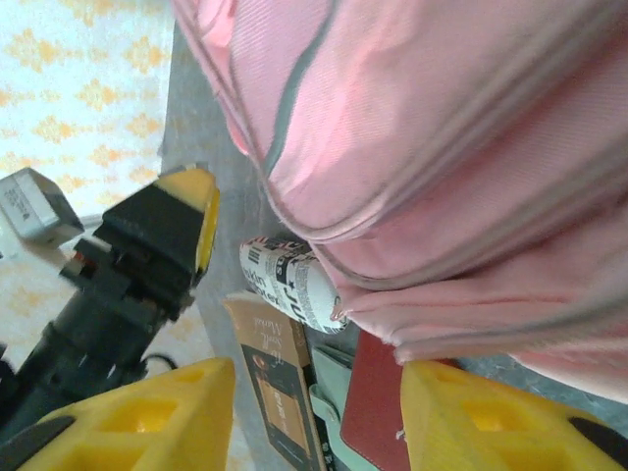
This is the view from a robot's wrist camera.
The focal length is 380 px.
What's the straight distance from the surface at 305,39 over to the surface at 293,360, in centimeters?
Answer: around 31.5 cm
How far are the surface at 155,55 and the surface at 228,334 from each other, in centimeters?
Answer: around 42.2 cm
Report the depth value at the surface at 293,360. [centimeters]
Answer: around 38.0 cm
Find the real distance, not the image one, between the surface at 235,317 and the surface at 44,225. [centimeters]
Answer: around 27.7 cm
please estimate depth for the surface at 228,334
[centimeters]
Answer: around 61.3 cm
